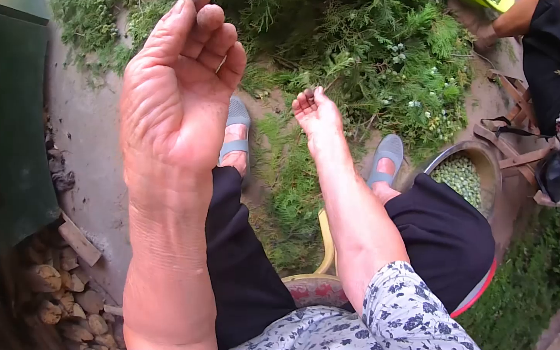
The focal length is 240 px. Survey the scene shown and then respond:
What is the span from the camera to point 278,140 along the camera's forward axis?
0.62m

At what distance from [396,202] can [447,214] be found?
155 mm

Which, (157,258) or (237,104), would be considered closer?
(157,258)

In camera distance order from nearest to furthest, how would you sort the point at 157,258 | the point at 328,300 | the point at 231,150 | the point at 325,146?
the point at 157,258 < the point at 325,146 < the point at 328,300 < the point at 231,150

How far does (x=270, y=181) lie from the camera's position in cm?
64.9

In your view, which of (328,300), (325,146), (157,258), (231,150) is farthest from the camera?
(231,150)

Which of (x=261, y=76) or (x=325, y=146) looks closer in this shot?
(x=325, y=146)

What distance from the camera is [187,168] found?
128 millimetres

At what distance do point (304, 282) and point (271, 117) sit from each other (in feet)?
1.34

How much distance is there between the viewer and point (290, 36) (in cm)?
46.3

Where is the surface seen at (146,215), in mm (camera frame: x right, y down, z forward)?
(-80, 26, 127)

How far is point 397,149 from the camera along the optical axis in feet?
1.99

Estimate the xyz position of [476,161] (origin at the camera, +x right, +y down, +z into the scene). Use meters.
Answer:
(0.650, -0.026, 0.586)

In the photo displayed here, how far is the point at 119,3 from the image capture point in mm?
458

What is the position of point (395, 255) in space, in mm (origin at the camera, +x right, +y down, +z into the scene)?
(142, 102, 257)

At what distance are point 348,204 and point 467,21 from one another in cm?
77.8

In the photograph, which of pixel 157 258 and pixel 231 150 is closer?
pixel 157 258

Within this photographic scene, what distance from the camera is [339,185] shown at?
0.33 m

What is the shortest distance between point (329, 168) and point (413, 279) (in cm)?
19.7

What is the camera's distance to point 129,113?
0.11 meters

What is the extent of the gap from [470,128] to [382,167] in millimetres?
433

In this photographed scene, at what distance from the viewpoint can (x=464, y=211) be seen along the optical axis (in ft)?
0.97

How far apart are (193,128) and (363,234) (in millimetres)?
247
